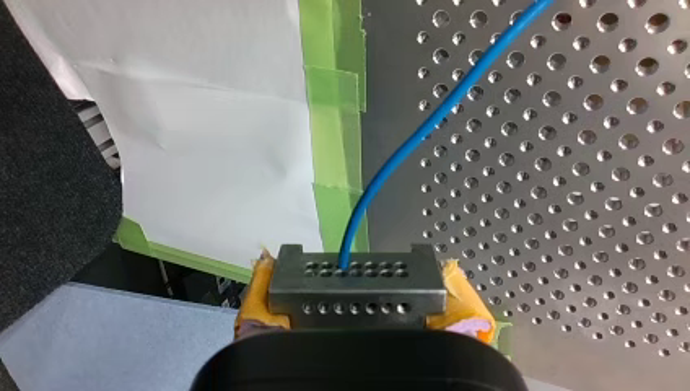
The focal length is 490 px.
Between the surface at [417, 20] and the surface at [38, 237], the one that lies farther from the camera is the surface at [38, 237].
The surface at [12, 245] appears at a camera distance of 451 mm.
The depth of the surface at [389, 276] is 126 mm.
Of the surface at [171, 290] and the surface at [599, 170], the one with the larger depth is the surface at [171, 290].
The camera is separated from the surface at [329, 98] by 323 mm.
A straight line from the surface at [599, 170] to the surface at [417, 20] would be 130 mm long.
